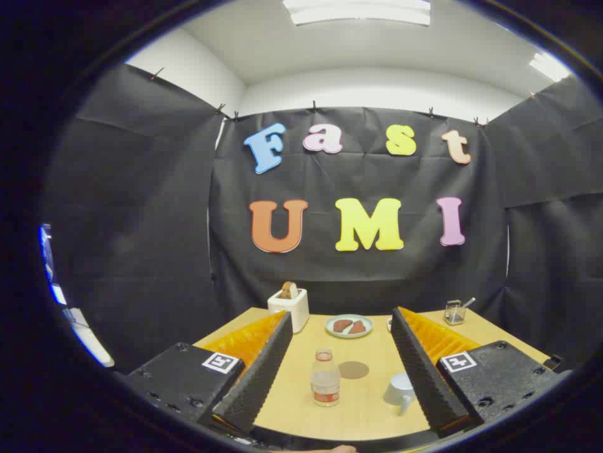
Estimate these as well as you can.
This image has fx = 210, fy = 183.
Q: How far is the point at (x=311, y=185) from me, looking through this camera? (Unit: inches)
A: 43.0 in.
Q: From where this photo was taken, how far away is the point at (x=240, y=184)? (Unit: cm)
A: That's 116.1 cm.
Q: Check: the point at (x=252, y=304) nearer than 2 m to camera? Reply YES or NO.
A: YES
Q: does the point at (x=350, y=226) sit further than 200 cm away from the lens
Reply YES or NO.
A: NO
